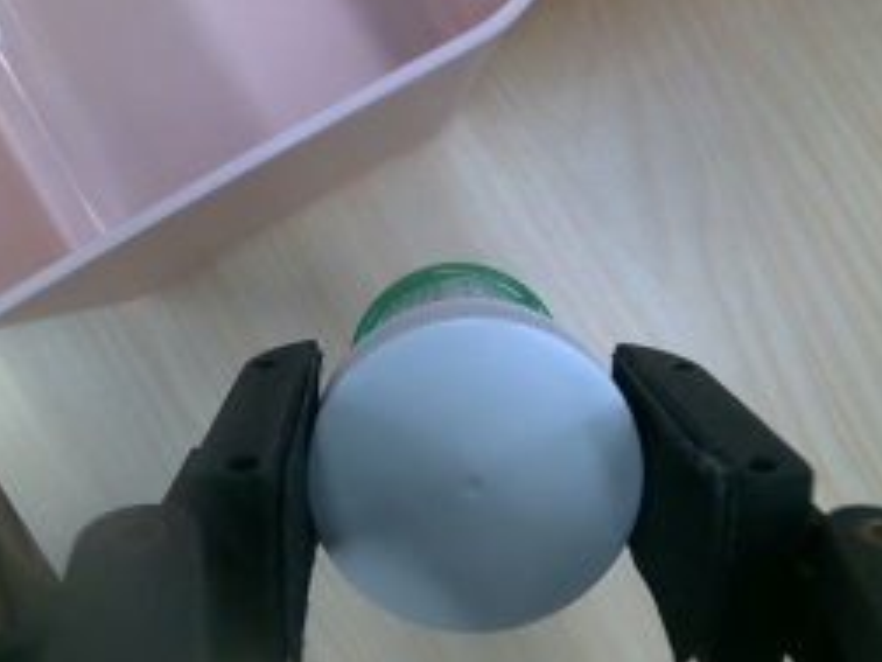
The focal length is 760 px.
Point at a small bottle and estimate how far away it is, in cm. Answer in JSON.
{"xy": [474, 457], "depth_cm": 8.7}
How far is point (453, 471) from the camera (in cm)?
8.7
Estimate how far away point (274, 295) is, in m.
0.259
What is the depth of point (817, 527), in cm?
7.1
